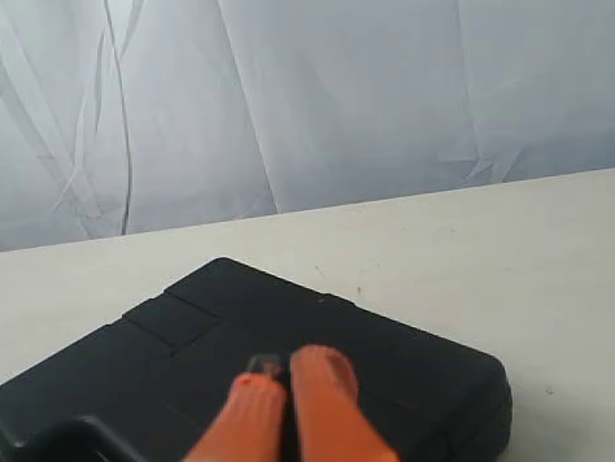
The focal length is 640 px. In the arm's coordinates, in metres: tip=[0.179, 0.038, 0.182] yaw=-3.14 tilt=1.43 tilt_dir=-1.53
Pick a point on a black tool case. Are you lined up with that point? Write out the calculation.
Black tool case: at (120, 430)
Going straight down, the gripper lands: below the picture
Offset right in the picture ≈ -0.129 m
Offset up in the picture ≈ 0.161 m
Picture right, in the arm's axes = (cos(yaw), sin(yaw)) = (cos(-3.14), sin(-3.14)) = (-1.000, -0.002)
Picture up, in the arm's axes = (-sin(yaw), cos(yaw)) = (0.002, -1.000)
Move = offset right × picture right + offset up × picture up = -0.129 × (-1.000, -0.002) + 0.161 × (0.002, -1.000) = (0.129, -0.161) m
New position = tip + move = (0.179, 0.038) + (0.129, -0.161) = (0.308, -0.123) m
Distance to move = √(0.129² + (-0.161)²) = 0.206 m
Lined up (within 0.02 m)? 0.206 ≥ 0.02, so no
